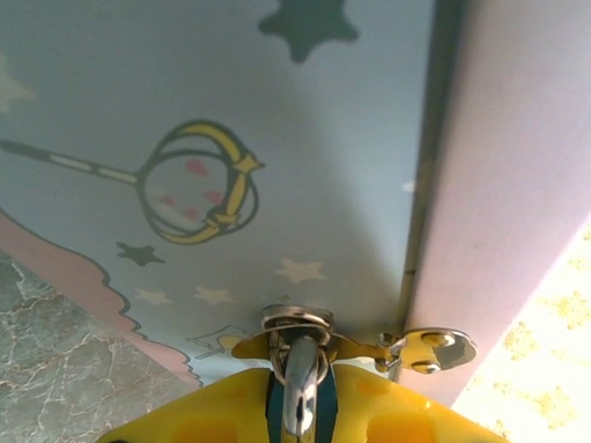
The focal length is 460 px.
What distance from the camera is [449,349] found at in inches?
3.44

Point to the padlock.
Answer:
[329, 430]

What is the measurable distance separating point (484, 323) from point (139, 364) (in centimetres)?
14.0

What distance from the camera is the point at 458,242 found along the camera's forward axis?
0.200 feet

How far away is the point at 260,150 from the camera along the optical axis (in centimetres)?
5.1

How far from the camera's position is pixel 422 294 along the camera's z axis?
0.236 feet

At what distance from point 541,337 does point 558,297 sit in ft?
0.217

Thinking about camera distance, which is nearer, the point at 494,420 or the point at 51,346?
the point at 51,346

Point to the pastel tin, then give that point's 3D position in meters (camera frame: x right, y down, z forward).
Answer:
[220,86], at (-0.008, -0.014, 0.045)

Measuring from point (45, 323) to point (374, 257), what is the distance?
0.106 meters

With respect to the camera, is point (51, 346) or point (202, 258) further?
point (51, 346)

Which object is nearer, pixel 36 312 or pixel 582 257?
pixel 36 312

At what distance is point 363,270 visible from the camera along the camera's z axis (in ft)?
0.221

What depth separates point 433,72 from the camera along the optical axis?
4.2 cm

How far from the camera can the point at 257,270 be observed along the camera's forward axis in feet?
0.231

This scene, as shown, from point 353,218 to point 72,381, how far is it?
127mm

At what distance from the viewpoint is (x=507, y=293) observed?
7.1 centimetres

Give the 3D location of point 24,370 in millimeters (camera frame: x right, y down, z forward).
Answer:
(-75, 42, 125)

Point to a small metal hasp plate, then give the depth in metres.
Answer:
(435, 349), 0.088 metres

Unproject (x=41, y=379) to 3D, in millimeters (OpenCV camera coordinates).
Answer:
(-75, 46, 131)
